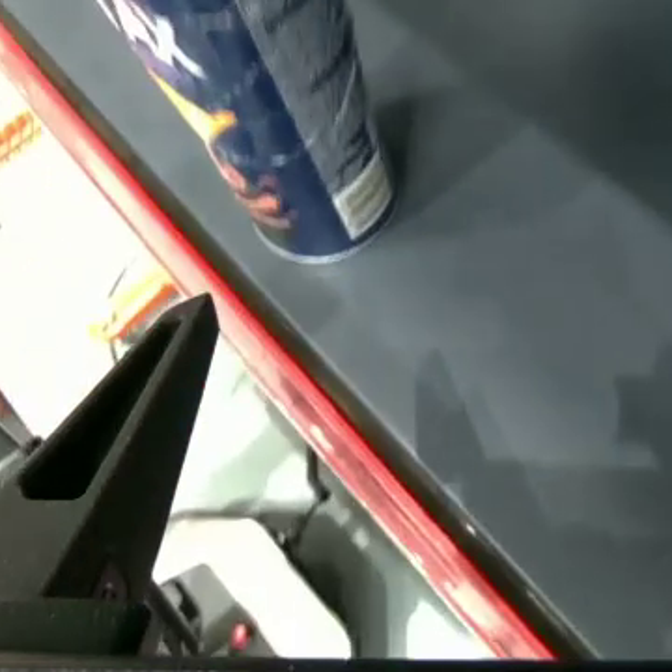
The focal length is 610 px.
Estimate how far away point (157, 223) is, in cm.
29.3
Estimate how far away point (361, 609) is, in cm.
102.4
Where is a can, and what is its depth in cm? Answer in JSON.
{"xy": [251, 62], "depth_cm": 17.1}
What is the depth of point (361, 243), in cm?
27.1
